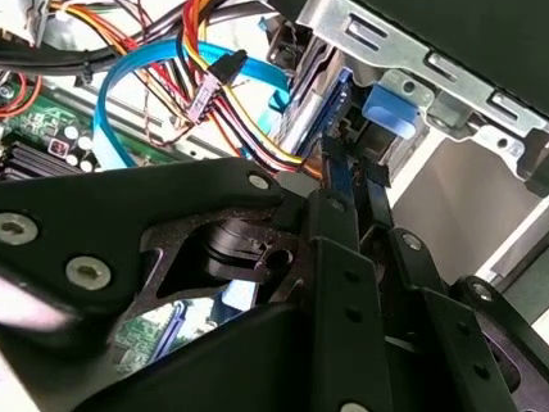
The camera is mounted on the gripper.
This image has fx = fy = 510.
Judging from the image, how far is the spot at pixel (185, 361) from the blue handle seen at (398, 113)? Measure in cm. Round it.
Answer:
11
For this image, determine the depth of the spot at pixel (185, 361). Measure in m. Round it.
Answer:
0.07
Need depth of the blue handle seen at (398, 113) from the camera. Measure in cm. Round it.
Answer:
15
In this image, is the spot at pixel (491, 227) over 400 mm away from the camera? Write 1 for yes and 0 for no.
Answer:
0
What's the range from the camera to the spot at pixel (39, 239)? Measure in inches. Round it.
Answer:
3
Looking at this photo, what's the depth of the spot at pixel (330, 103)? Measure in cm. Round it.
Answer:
17
